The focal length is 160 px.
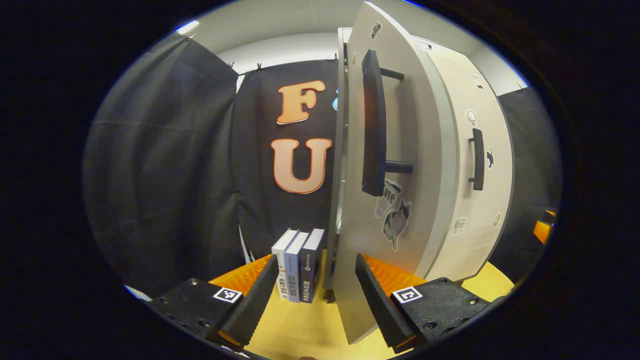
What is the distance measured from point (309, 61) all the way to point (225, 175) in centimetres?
100.5

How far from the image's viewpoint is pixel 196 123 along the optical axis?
0.54 m

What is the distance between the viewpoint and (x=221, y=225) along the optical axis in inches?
27.60

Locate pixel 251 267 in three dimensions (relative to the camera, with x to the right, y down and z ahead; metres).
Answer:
(-0.056, 0.079, 0.106)

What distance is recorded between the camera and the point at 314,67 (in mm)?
795

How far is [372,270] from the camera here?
0.350 ft

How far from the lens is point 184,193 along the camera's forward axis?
1.642 ft

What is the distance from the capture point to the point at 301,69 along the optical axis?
0.81 metres

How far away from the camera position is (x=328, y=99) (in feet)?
2.56

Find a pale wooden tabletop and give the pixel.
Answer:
[300,325]

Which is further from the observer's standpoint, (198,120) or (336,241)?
(198,120)

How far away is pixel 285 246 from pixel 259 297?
0.32 metres

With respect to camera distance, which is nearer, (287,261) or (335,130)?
(287,261)

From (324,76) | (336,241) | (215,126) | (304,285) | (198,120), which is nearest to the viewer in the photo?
(336,241)

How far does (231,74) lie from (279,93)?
1.399ft

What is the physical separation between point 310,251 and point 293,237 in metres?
0.11

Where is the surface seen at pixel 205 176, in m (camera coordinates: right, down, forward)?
(-0.548, -0.032, 0.630)

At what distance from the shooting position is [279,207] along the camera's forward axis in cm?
86.8
